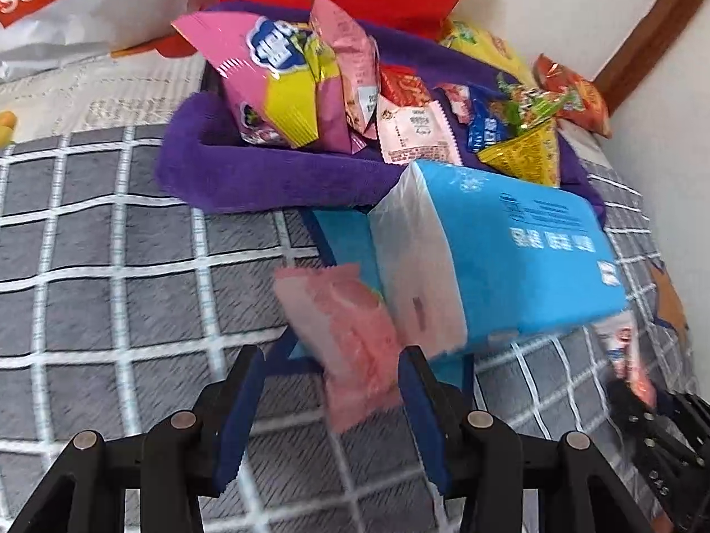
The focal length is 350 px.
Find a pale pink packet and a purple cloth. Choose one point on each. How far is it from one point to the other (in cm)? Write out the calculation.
Pale pink packet: pixel (336, 315), depth ≈ 13.9 cm
Purple cloth: pixel (205, 166), depth ≈ 14.1 cm
Difference across the image ≈ 8.6 cm
Depth difference = 14.1 − 13.9 = 0.2 cm
Distance = √(difference across the image² + depth difference²) = √(8.6² + 0.2²) = 8.6 cm
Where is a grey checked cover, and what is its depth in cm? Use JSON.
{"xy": [59, 297], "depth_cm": 12.3}
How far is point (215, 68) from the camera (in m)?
0.143
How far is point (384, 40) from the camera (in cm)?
27.9
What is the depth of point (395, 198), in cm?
16.7
